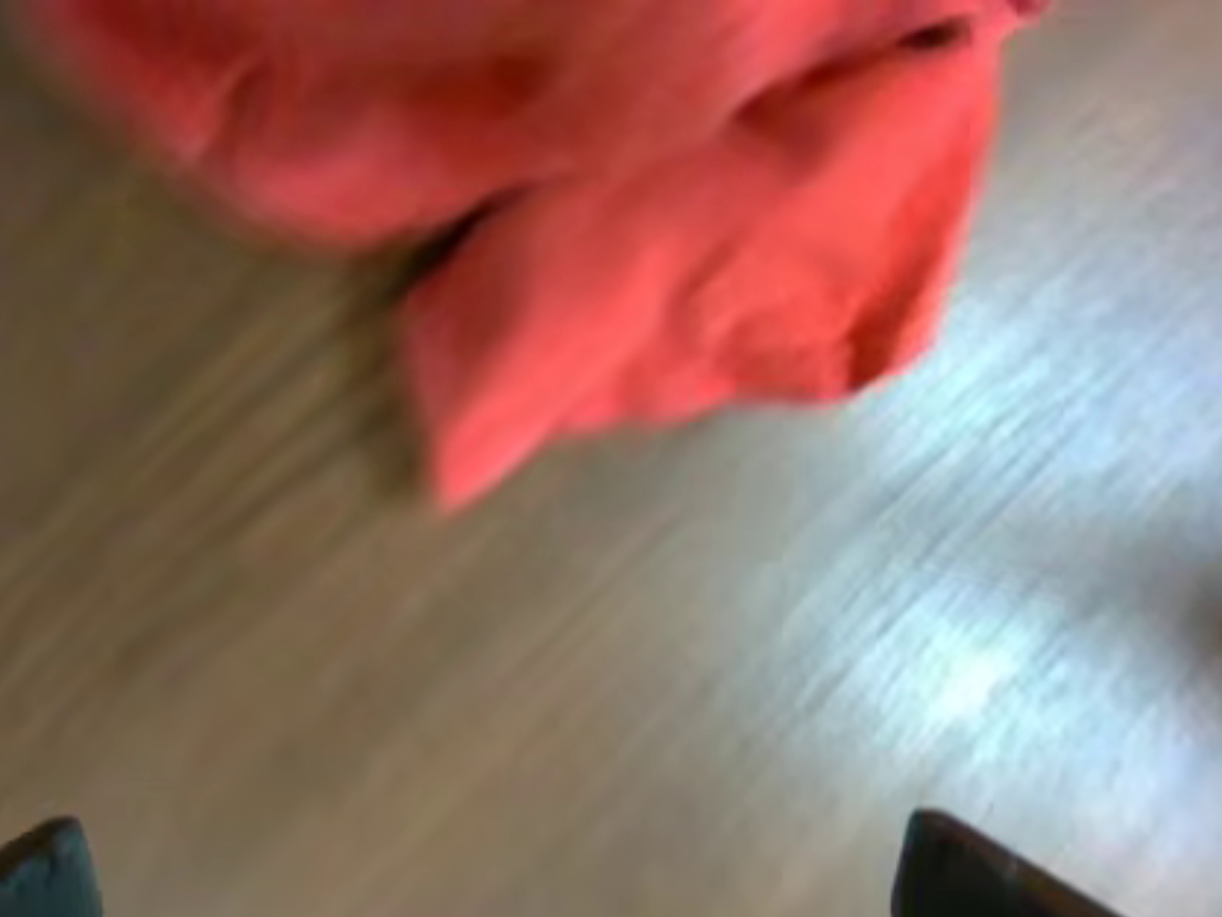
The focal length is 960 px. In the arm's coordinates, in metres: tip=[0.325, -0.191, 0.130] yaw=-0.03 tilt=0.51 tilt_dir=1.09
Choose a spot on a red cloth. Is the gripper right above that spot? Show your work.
Red cloth: at (713, 150)
Going straight down, the gripper lands at: (361, 664)
Error right in the picture ≈ 0.074 m
Error up in the picture ≈ 0.120 m
Picture right, in the arm's axes = (cos(yaw), sin(yaw)) = (cos(-0.03), sin(-0.03)) = (1.000, -0.030)
Picture up, in the arm's axes = (-sin(yaw), cos(yaw)) = (0.030, 1.000)
Move = error right * picture right + error up * picture up = 0.074 * (1.000, -0.030) + 0.120 * (0.030, 1.000) = (0.078, 0.118) m
Target = tip + move = (0.325, -0.191) + (0.078, 0.118) = (0.403, -0.073) m
Length of the move = sqrt(0.078^2 + 0.118^2) = 0.141 m
Lined up (within 0.02 m)? 0.141 >= 0.02, so no
